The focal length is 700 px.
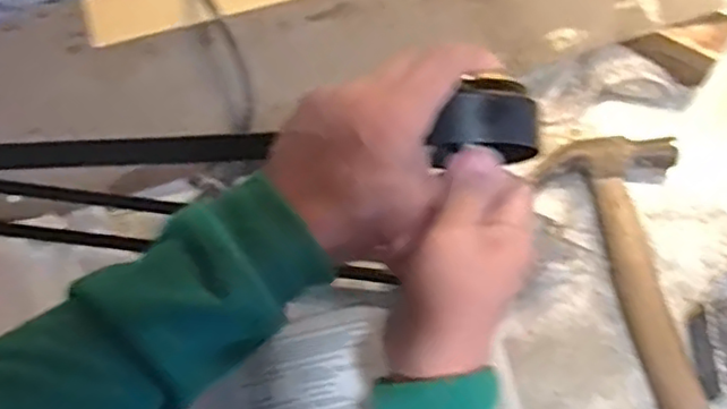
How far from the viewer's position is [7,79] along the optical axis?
1.798ft

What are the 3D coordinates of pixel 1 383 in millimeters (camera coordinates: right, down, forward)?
(-136, 70, 287)

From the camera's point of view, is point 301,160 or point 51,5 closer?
point 301,160

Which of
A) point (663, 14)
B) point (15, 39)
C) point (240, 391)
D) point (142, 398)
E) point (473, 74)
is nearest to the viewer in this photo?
point (142, 398)

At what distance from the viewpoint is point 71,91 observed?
1.776 feet

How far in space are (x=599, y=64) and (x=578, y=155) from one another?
0.08 m

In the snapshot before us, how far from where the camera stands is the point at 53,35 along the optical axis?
550 mm

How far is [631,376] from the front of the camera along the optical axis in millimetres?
428

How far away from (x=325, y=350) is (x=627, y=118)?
0.929 feet

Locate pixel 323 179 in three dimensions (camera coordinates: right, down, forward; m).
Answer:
(-0.017, -0.010, 0.321)

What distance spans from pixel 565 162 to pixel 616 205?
48 millimetres

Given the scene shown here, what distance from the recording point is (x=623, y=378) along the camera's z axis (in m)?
0.43

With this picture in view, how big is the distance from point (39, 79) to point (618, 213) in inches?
16.40

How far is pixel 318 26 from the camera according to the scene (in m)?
0.53

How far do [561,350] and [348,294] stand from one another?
14.7 cm

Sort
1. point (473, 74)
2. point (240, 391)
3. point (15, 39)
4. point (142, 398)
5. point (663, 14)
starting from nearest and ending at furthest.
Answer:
point (142, 398) → point (473, 74) → point (240, 391) → point (663, 14) → point (15, 39)

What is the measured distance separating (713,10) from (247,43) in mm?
344

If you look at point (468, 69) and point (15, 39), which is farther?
point (15, 39)

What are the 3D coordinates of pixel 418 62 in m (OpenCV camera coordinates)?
(0.026, -0.063, 0.324)

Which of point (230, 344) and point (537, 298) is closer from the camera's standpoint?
point (230, 344)

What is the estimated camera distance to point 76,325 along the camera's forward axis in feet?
1.00

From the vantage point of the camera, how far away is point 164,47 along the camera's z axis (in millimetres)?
543

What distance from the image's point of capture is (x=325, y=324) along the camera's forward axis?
1.514 feet
